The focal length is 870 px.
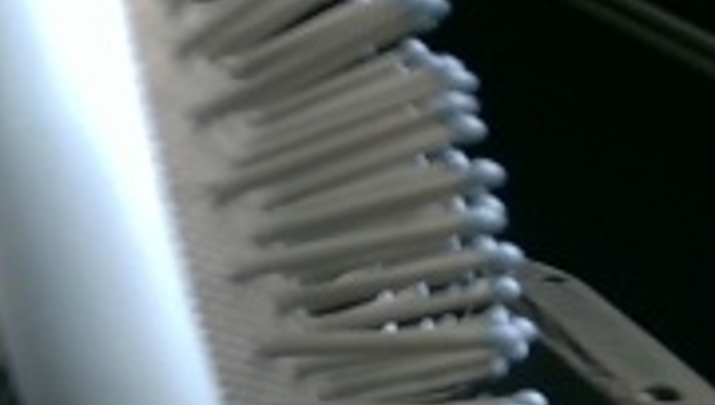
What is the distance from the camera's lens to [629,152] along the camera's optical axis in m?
1.155

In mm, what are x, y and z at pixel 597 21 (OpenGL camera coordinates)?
(289, 223, -1181)

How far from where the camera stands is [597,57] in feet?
3.858

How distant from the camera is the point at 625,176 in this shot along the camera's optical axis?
1155mm

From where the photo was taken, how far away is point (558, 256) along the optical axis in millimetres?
1190

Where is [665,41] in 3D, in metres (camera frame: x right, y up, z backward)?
(0.354, 0.188, -1.137)

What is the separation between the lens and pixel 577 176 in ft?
3.881

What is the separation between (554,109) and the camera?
120.2cm

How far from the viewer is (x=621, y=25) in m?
1.156

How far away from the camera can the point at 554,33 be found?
1.206 metres

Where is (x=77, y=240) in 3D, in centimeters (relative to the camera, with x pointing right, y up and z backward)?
(-2.2, -0.3, -6.4)

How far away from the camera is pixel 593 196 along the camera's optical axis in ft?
3.848
